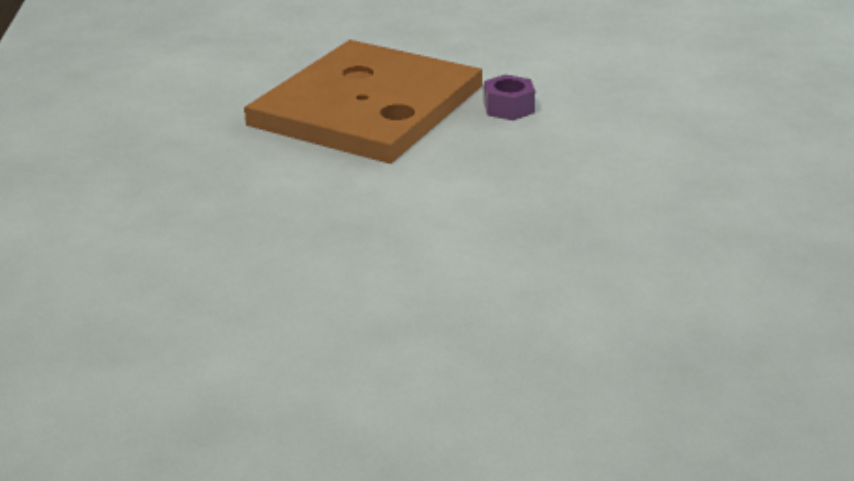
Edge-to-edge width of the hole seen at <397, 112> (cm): 2 cm
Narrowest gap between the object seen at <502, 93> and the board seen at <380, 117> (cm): 1 cm
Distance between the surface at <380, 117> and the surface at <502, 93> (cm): 7 cm
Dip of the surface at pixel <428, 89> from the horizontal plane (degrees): 0°
